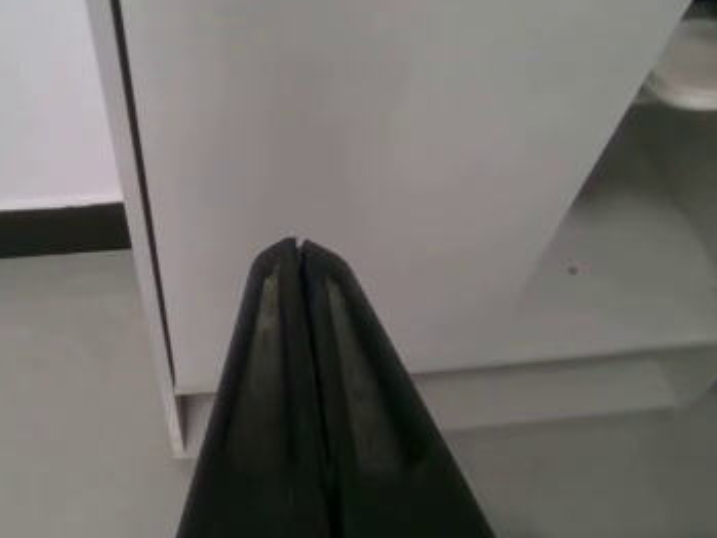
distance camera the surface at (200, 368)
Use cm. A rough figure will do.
about 45 cm
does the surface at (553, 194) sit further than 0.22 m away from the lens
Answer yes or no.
yes
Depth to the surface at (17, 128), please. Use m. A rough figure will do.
about 0.55 m
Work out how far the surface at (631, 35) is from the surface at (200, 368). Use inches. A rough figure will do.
about 12 in
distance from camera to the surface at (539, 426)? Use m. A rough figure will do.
about 0.65 m
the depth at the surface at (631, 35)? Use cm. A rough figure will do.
about 32 cm
